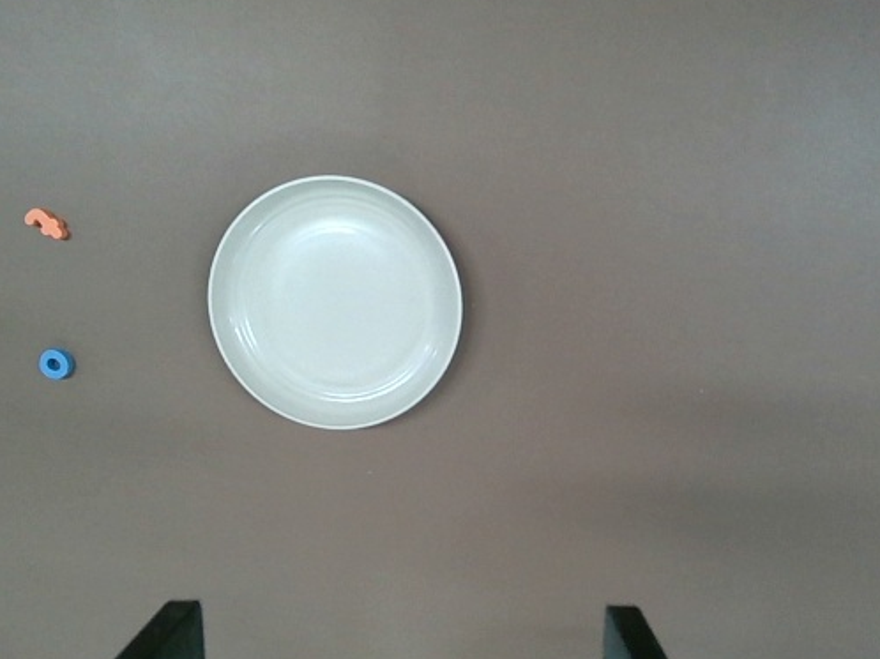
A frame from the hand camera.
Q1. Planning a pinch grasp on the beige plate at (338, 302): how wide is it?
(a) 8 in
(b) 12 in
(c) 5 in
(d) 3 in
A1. (a)

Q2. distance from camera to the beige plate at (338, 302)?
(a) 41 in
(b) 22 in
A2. (b)

